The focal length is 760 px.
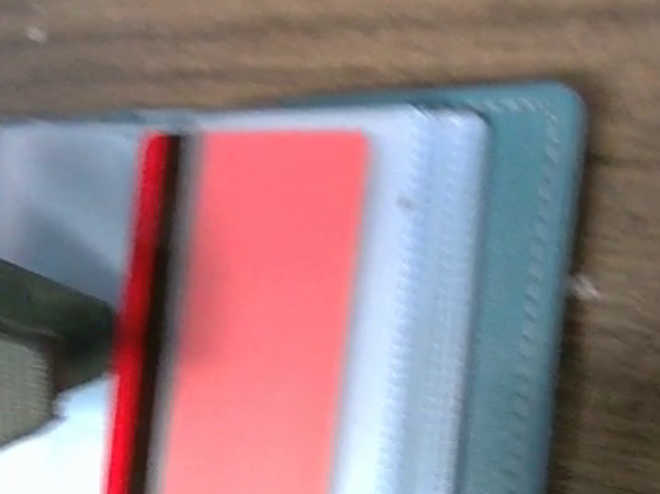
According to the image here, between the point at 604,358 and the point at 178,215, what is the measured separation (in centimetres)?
8.0

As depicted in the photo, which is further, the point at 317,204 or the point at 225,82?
the point at 225,82

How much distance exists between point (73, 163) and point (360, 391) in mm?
90

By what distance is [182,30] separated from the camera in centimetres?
17.6

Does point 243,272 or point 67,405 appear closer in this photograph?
point 243,272

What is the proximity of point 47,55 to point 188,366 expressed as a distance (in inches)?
4.21

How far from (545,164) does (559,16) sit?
0.03 m

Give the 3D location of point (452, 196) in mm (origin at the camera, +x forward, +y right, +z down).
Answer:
(118, 19, -8)

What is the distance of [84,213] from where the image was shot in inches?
6.63

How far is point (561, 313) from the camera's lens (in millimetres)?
113

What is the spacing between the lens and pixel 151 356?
0.14 metres

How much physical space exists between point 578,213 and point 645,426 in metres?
0.03

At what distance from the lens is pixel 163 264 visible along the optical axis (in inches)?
5.75

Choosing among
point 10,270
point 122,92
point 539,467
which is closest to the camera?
point 539,467

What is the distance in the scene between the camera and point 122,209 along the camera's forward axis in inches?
6.32

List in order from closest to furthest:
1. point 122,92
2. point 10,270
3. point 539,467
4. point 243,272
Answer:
point 539,467, point 243,272, point 10,270, point 122,92

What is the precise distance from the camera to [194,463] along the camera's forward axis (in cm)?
13.7

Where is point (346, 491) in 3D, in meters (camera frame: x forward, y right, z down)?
(0.120, 0.003, 0.039)

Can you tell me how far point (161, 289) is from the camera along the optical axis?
0.15m

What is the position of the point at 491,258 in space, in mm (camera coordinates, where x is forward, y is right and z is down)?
(114, 24, 2)

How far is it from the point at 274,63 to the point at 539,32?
56 millimetres

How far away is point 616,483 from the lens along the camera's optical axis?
0.11 meters

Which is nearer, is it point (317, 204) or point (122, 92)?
point (317, 204)
